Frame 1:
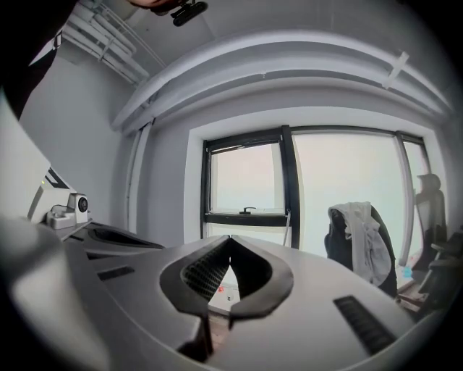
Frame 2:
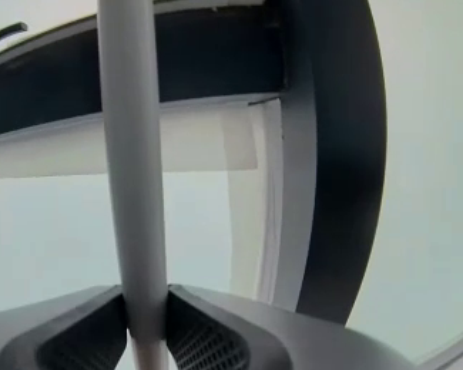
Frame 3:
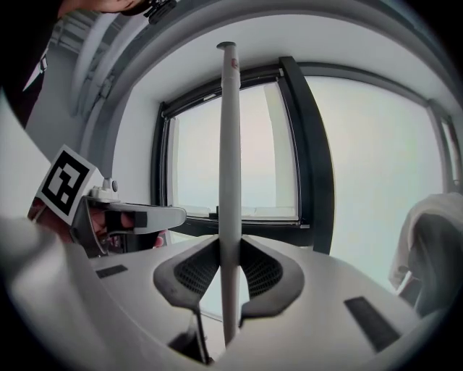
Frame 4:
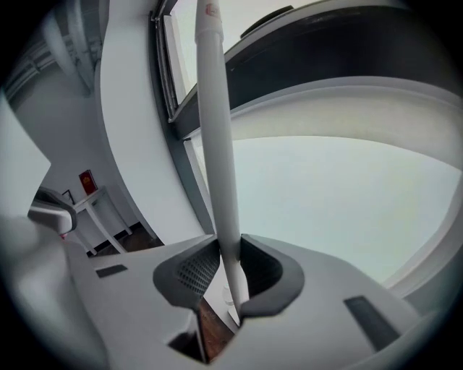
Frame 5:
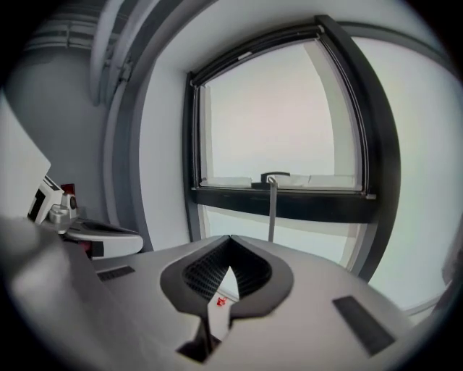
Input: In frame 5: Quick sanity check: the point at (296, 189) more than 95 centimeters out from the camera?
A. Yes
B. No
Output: B
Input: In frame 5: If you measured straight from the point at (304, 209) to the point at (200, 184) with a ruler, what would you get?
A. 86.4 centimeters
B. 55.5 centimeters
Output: B
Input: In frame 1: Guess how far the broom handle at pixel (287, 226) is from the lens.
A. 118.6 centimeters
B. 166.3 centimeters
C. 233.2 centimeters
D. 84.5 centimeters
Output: D
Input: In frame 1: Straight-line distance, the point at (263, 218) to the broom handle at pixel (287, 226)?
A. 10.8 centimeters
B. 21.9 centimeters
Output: B
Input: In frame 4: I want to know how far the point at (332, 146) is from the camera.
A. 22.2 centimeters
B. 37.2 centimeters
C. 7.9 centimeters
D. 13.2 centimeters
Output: D
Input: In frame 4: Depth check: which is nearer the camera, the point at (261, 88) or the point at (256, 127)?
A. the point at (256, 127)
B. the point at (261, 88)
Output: B
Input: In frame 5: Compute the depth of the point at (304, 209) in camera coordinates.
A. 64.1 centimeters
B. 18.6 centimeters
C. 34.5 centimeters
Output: C
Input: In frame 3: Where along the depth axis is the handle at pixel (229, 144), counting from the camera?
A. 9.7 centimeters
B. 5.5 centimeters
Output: A
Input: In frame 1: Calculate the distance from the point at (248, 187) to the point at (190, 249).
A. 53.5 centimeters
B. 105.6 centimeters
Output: B
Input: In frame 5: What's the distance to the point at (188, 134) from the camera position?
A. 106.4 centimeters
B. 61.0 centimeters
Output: B
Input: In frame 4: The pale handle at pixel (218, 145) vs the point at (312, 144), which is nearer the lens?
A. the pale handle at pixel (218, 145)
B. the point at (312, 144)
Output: A
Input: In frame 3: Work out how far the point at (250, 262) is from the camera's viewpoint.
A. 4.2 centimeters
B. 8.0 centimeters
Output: B
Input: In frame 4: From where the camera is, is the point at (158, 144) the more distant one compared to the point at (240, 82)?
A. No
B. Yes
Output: B
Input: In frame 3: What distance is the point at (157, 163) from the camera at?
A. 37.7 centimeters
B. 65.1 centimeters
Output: B
